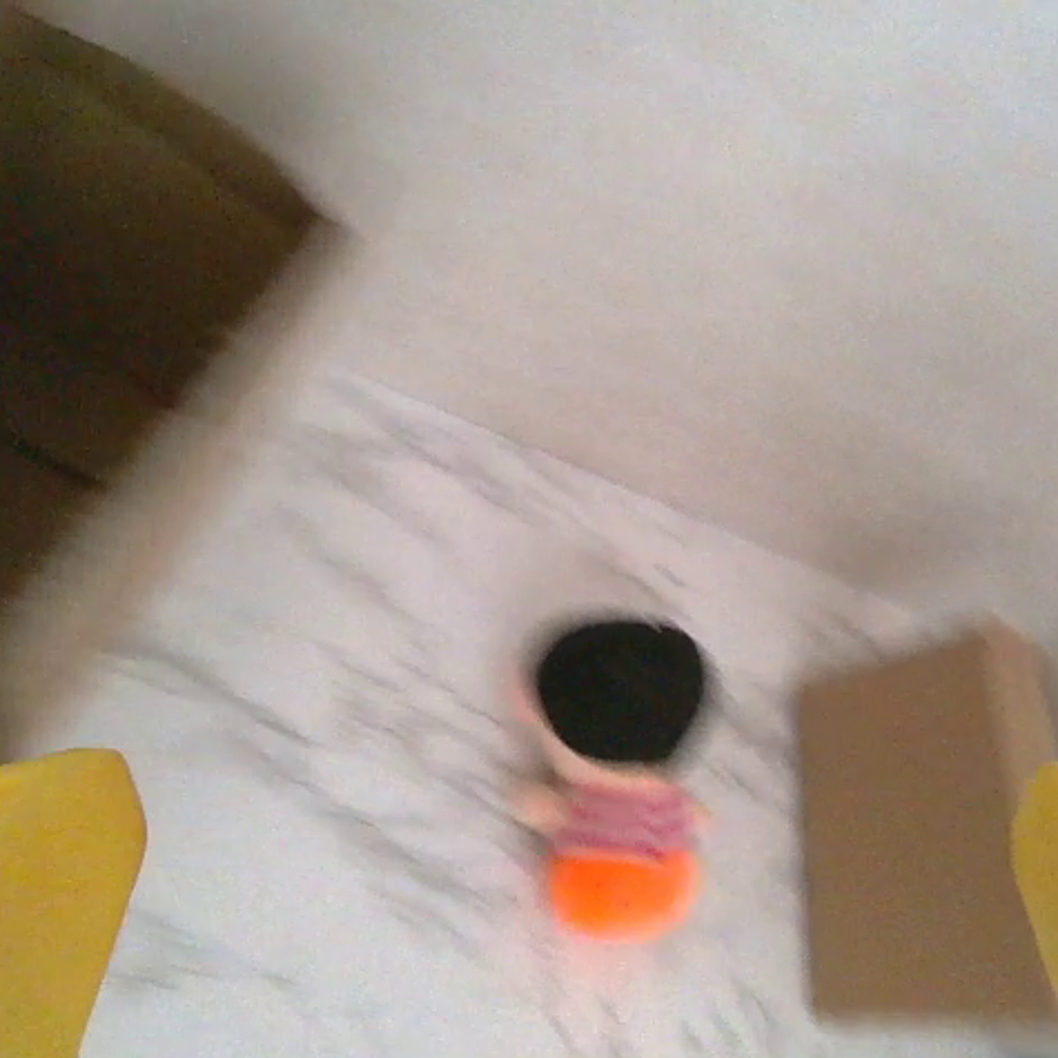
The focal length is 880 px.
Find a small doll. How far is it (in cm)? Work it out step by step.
Pixel: (613, 696)
Opposite edges: (613, 618), (613, 938)
Apparent span = 938 - 618 = 320 px
Real span ~ 16.8 cm
Distance = focal length * real span / apparent span = 880 * 16.8 / 320 = 46.2 cm
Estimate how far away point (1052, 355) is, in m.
0.51
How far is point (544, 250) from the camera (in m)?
0.46
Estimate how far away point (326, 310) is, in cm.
51.1
